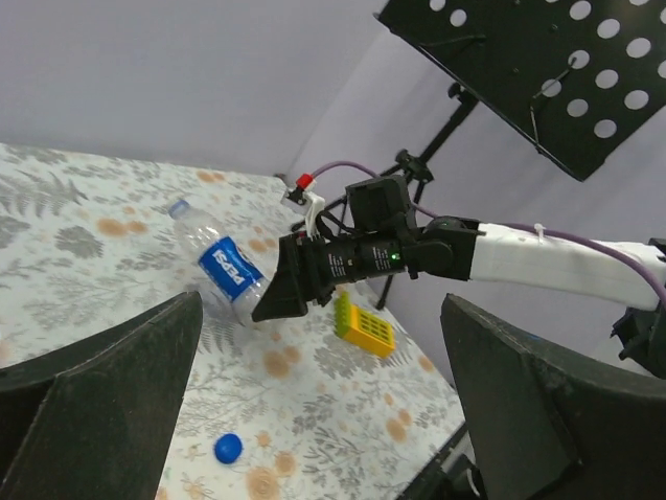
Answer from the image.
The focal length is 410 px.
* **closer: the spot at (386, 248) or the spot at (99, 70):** spot at (386, 248)
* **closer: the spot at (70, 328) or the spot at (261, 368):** spot at (70, 328)
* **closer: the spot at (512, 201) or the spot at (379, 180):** spot at (379, 180)
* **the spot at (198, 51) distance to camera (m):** 0.698
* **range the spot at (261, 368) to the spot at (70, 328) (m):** 0.242
